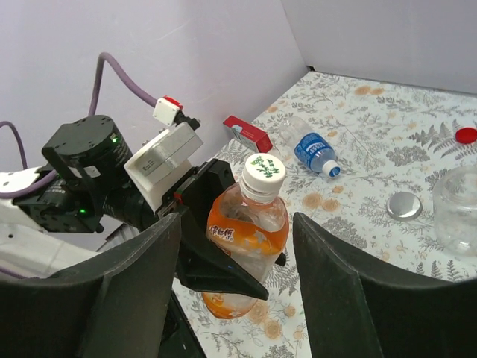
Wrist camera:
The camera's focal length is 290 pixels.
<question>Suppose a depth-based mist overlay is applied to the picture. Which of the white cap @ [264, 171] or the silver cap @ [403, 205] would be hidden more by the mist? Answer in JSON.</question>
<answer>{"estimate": "the silver cap"}</answer>
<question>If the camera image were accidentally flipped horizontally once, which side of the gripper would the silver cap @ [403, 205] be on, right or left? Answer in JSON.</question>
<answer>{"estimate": "left"}</answer>
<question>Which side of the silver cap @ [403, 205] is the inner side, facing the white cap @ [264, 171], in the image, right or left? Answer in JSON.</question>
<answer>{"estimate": "left"}</answer>
